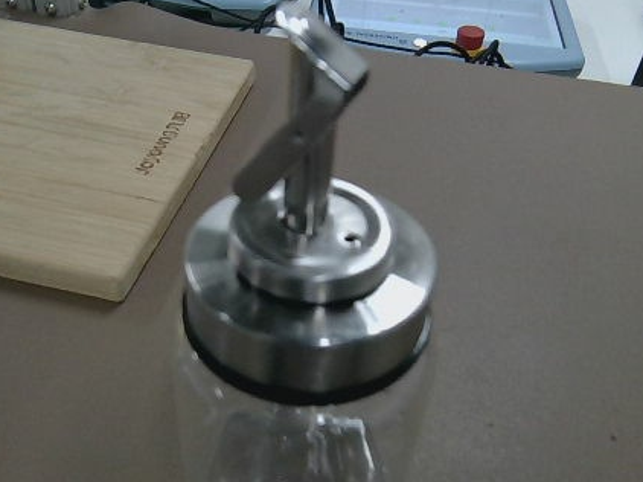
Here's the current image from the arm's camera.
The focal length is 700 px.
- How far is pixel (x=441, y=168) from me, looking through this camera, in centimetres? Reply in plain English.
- About 45.9 cm from the camera.
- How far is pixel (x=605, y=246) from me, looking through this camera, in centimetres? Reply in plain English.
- About 41.2 cm from the camera.
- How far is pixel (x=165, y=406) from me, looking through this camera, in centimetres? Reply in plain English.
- About 30.4 cm from the camera.
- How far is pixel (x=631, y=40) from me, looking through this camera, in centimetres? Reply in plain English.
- About 87.7 cm from the camera.
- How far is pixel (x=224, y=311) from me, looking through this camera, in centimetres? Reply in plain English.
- About 13.3 cm from the camera.
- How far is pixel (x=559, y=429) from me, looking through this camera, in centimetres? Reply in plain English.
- About 31.2 cm from the camera.
